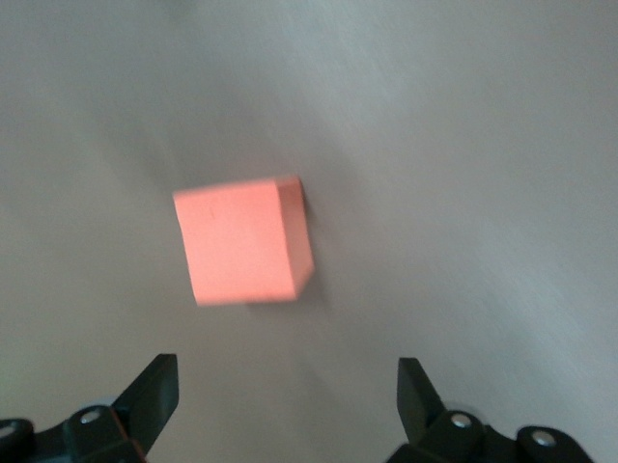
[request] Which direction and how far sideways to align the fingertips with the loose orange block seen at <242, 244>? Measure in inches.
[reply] Looks like 1.1 in left.
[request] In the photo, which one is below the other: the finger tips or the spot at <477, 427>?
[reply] In the photo, the spot at <477, 427> is below the finger tips.
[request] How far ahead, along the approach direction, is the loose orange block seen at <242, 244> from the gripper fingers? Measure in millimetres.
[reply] Close to 42 mm.
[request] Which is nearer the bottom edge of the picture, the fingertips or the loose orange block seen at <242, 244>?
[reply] The fingertips are nearer the bottom of the picture than the loose orange block seen at <242, 244>.
